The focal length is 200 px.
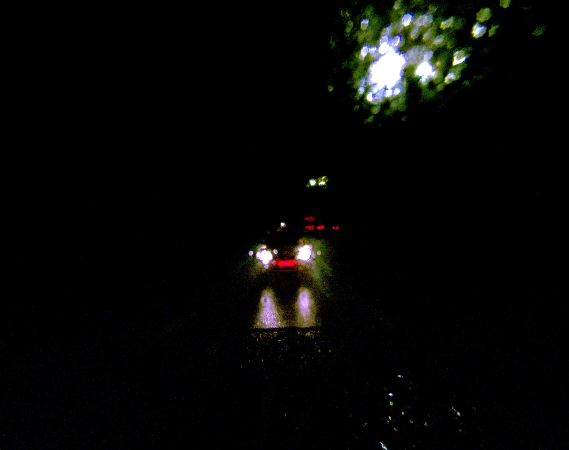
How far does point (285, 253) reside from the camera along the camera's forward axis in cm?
593

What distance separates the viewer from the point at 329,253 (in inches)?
451

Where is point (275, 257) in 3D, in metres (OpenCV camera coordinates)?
(-0.31, 0.92, 6.03)

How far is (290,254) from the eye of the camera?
6.04m

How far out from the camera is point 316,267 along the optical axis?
792 centimetres

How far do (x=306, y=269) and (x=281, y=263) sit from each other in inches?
31.9

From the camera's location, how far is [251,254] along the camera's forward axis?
40.1ft

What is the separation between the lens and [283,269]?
19.1 ft

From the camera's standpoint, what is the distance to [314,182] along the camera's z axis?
40629 mm

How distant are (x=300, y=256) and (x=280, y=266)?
725mm

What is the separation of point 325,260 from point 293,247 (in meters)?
3.81

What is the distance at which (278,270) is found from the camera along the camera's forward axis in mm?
5823

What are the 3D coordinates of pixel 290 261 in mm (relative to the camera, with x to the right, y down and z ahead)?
(133, 1005, 5890)

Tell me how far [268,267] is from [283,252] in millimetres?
638

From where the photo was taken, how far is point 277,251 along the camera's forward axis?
6.33 meters

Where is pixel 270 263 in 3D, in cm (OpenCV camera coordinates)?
(-47, 110, 612)
